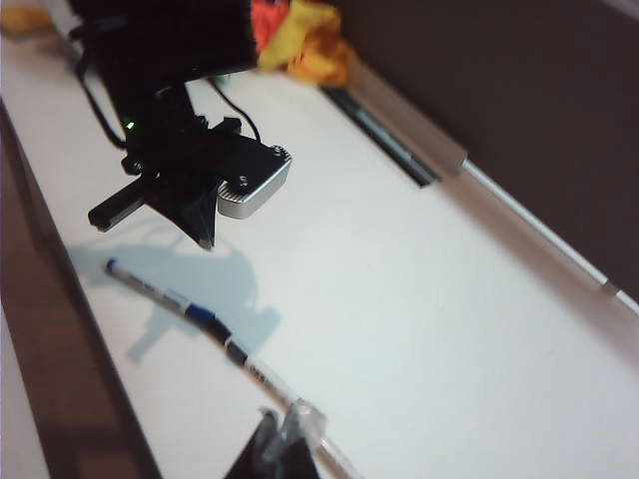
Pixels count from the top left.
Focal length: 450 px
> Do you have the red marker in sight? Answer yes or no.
no
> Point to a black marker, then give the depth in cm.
(255, 372), 50.1 cm
